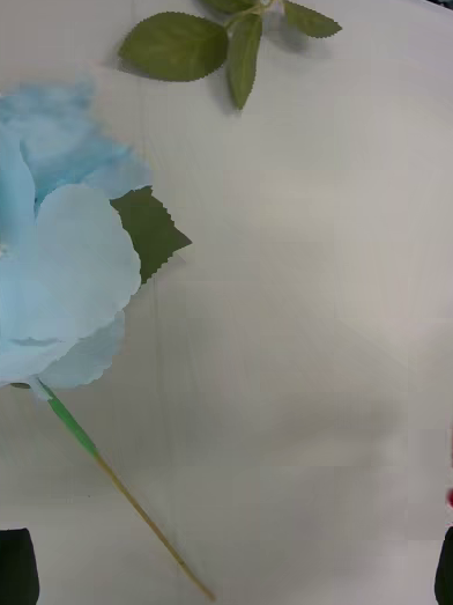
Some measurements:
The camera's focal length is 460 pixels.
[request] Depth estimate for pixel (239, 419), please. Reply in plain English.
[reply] Somewhere near 27.9 cm.
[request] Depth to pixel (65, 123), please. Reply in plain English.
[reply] Roughly 12.8 cm from the viewpoint.
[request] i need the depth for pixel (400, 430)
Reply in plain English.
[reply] Around 33.4 cm.
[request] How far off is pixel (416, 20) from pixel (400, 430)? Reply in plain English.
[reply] The distance is about 34.6 cm.
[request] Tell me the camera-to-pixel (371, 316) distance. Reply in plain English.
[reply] 33.3 cm from the camera.
